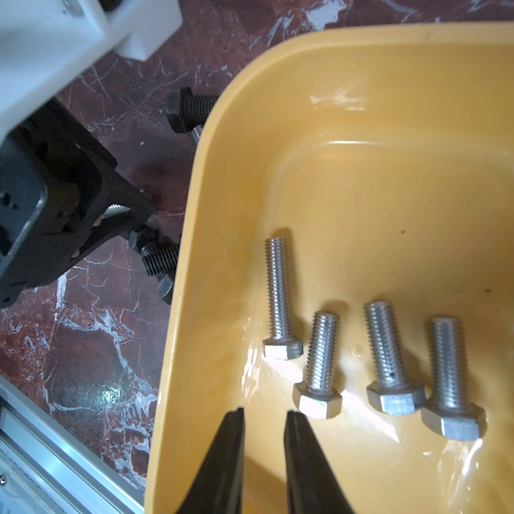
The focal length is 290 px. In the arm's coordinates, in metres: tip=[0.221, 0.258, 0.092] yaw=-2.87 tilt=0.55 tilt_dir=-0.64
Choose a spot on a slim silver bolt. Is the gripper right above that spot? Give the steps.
Slim silver bolt: at (282, 347)
Where the gripper would land: (308, 353)
Error right in the picture ≈ -0.013 m
Error up in the picture ≈ 0.003 m
Picture right, in the arm's axes = (cos(yaw), sin(yaw)) = (cos(-2.87), sin(-2.87)) = (-0.963, -0.268)
Picture up, in the arm's axes = (-sin(yaw), cos(yaw)) = (0.268, -0.963)
Move = error right · picture right + error up · picture up = -0.013 · (-0.963, -0.268) + 0.003 · (0.268, -0.963) = (0.013, 0.001) m
Goal = tip + move = (0.221, 0.258) + (0.013, 0.001) = (0.234, 0.259) m
Distance to move = √(0.013² + 0.001²) = 0.013 m
Lined up (within 0.02 m)? 0.013 < 0.02, so yes
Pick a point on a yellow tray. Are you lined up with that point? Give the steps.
Yellow tray: at (459, 165)
Where the gripper would land: (308, 353)
Error right in the picture ≈ 0.071 m
Error up in the picture ≈ 0.092 m
Picture right, in the arm's axes = (cos(yaw), sin(yaw)) = (cos(-2.87), sin(-2.87)) = (-0.963, -0.268)
Picture up, in the arm's axes = (-sin(yaw), cos(yaw)) = (0.268, -0.963)
Move = error right · picture right + error up · picture up = 0.071 · (-0.963, -0.268) + 0.092 · (0.268, -0.963) = (-0.044, -0.108) m
Goal = tip + move = (0.221, 0.258) + (-0.044, -0.108) = (0.177, 0.150) m
Distance to move = √((-0.044)² + (-0.108)²) = 0.117 m
Lined up (within 0.02 m)? 0.117 ≥ 0.02, so no
